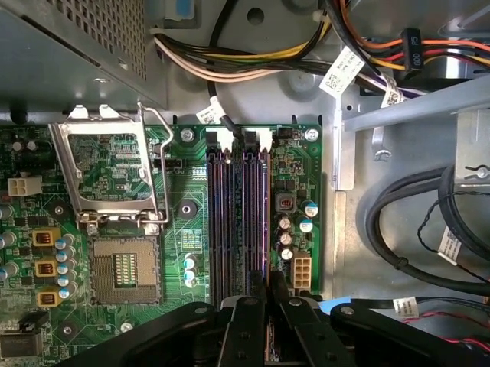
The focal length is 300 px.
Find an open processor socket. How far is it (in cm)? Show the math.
Pixel: (123, 267)
Edges: (91, 272), (159, 270)
Apparent size = √((159 - 91)² + (272 - 270)²) = 68 px
Physical size ≈ 4.1 cm
Distance from the camera = focal length × physical size / apparent size = 300 × 4.1 / 68 = 18.1 cm
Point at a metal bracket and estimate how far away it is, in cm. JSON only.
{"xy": [398, 111], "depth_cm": 11.7}
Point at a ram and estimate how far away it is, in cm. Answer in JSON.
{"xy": [266, 222], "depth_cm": 16.9}
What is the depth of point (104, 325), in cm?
18.6
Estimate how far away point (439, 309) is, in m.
0.202
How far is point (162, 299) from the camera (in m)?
0.185
